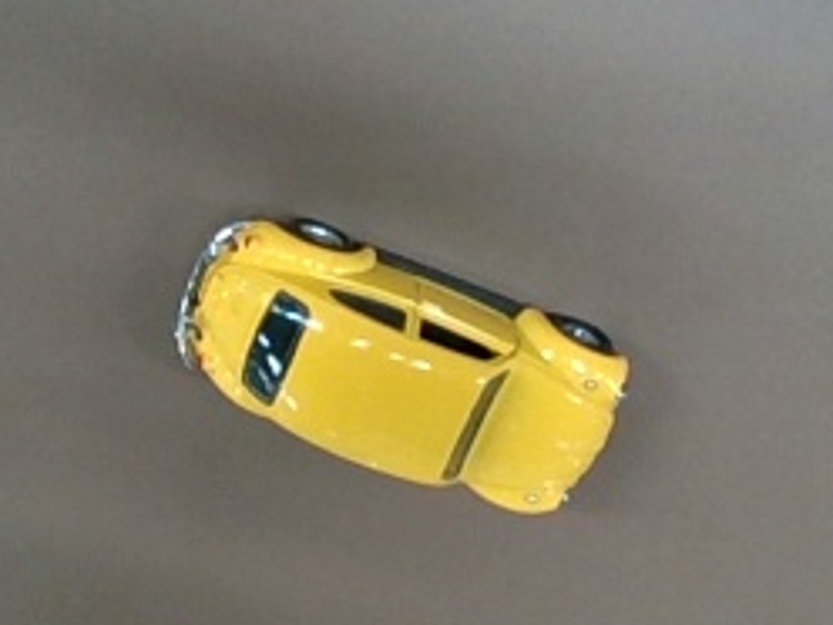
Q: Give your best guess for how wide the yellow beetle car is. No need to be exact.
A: Maybe 5 cm.
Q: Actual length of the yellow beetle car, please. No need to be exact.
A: Around 10 cm, longest side.
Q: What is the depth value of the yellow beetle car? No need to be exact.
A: Estimated at 29 cm.
